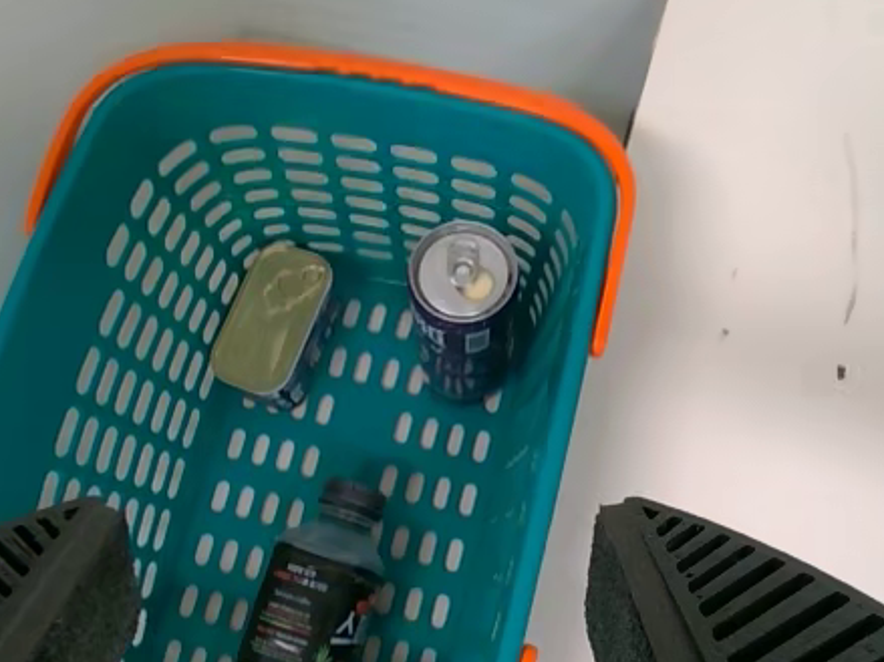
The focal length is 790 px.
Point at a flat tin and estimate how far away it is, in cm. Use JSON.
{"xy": [274, 324], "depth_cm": 50.3}
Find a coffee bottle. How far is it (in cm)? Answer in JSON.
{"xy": [303, 632], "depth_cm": 44.1}
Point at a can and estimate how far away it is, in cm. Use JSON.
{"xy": [464, 312], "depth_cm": 38.5}
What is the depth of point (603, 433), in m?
0.38
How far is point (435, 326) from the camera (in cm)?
39.6
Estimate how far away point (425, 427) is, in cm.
53.3
